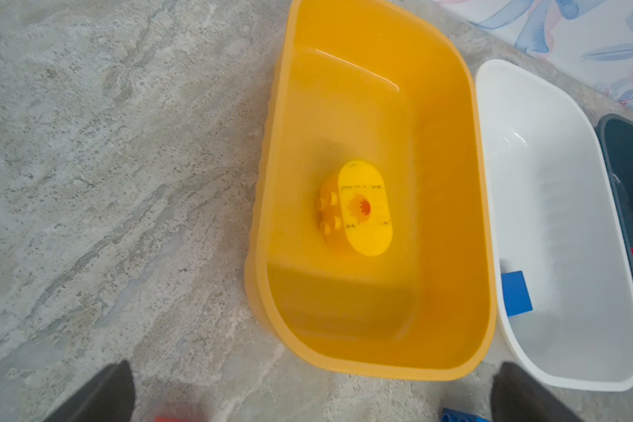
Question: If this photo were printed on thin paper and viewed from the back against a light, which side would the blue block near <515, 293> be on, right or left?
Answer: Left.

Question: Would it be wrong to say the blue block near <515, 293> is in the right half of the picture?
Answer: No.

